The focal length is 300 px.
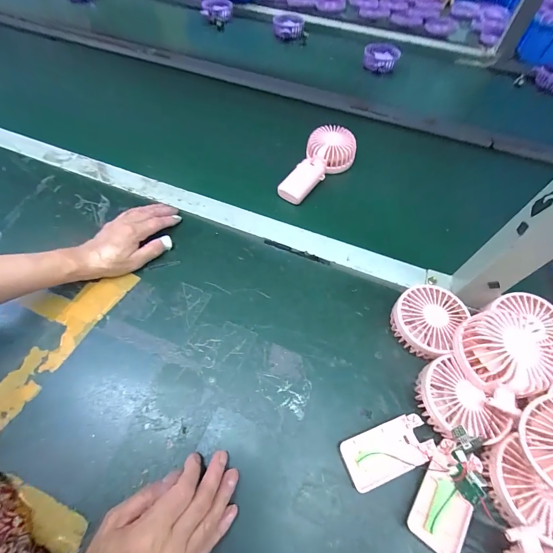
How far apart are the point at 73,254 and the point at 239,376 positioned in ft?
0.86

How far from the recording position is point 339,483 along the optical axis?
0.967 feet

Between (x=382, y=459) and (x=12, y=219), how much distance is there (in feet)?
1.98

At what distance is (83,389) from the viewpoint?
0.34m

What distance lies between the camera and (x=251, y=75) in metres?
0.72

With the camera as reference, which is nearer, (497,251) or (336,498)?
(336,498)

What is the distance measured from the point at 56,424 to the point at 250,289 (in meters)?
0.26

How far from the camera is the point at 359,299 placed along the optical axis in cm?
40.7

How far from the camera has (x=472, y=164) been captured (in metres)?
0.61

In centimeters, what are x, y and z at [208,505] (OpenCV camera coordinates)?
(-5.9, 20.0, 25.8)

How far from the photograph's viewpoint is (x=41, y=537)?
0.26m

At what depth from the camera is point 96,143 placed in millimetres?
1087

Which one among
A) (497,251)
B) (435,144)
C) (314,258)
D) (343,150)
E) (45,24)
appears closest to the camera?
(497,251)

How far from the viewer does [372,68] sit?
0.77 metres

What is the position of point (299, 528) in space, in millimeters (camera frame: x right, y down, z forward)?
(22, 236, 276)

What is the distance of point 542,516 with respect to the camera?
0.25 meters

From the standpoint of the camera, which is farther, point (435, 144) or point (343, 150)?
point (435, 144)

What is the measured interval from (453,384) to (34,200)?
0.65m

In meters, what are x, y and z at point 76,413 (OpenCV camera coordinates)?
(-0.217, 0.149, 0.321)

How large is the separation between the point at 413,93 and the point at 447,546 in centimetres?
103.0

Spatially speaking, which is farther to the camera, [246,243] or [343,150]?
[343,150]

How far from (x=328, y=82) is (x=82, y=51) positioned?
2.269 ft

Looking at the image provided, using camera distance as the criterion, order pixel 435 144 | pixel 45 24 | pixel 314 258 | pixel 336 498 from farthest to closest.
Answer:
pixel 45 24, pixel 435 144, pixel 314 258, pixel 336 498
